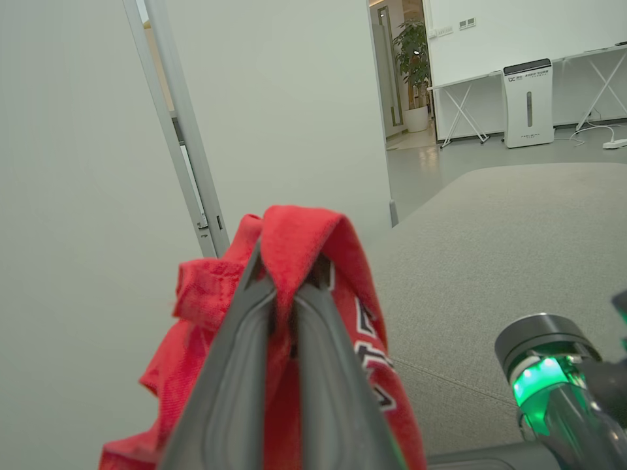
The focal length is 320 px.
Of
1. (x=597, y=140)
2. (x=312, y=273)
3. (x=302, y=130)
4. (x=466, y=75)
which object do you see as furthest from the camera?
(x=466, y=75)

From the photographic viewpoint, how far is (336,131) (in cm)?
113.4

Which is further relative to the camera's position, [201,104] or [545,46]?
[545,46]

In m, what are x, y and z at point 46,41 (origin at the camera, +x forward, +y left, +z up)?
(0.450, 0.434, 0.319)

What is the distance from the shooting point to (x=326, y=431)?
2.16 inches

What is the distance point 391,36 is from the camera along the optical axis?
14.626 ft

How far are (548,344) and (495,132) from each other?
157.42 inches

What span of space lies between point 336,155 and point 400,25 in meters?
4.289

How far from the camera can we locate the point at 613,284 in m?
0.487

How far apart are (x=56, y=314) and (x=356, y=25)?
1.326m

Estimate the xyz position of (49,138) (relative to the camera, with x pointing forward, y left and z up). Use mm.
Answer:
(467, 434, 159)

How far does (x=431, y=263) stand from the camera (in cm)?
62.3

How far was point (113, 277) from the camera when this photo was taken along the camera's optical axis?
22.17 inches

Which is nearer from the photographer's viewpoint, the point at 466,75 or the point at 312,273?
the point at 312,273

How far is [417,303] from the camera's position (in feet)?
1.750

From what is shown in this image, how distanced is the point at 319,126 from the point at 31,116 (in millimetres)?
789

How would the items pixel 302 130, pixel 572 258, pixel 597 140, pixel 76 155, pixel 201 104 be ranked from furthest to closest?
pixel 597 140
pixel 302 130
pixel 201 104
pixel 572 258
pixel 76 155

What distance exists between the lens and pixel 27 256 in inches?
17.77

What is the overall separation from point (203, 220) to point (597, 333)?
68.6 centimetres

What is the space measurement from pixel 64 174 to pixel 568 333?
0.650m

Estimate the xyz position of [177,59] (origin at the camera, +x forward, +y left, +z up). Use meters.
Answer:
(0.638, 0.288, 0.375)

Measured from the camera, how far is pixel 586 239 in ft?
2.006

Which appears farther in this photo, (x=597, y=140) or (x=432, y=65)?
(x=432, y=65)
